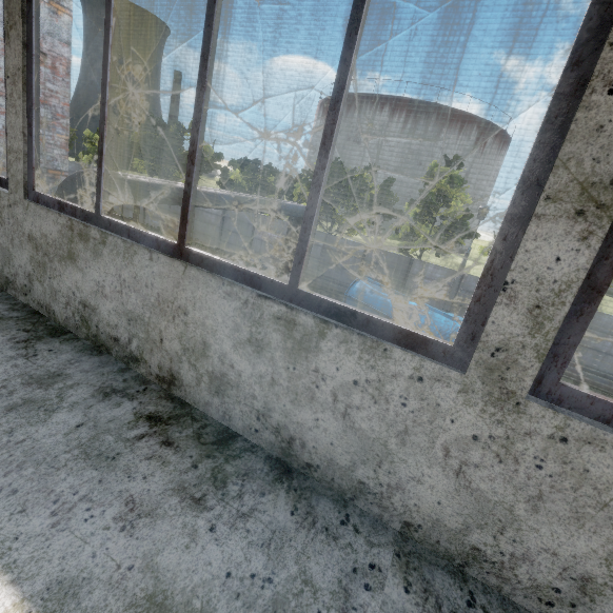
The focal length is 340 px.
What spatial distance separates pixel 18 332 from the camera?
87.4 inches

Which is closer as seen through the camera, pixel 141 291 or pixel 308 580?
pixel 308 580

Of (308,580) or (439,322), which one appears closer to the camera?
(308,580)

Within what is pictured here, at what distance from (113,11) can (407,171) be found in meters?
85.8

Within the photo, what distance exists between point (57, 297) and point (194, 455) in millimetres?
1644

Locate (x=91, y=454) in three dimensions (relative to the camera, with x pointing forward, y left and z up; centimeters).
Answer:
(151, 96, -66)

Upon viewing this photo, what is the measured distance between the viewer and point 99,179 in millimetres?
1993

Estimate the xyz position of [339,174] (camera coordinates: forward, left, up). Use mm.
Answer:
(22889, -2252, 9125)

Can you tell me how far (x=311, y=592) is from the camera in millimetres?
1221

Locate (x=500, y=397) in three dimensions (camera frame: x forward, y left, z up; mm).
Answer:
(1248, -702, -327)

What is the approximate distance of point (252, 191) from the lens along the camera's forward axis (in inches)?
1291

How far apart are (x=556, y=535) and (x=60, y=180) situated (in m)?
10.8

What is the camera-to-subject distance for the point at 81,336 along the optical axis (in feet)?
7.66

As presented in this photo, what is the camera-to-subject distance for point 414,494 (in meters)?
1.47

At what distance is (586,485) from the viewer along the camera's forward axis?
1188mm

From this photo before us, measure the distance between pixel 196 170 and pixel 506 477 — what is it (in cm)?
191

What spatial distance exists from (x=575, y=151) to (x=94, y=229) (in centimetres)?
238

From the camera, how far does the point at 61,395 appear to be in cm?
179

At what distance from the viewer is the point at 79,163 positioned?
31.2m

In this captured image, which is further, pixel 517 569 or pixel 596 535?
pixel 517 569

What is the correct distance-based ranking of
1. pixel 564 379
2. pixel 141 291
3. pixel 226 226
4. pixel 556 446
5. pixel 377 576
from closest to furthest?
pixel 556 446, pixel 377 576, pixel 141 291, pixel 564 379, pixel 226 226

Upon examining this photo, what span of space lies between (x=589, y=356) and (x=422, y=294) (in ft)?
28.4

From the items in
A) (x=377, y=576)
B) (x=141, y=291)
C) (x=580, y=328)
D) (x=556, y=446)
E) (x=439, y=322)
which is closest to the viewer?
(x=580, y=328)
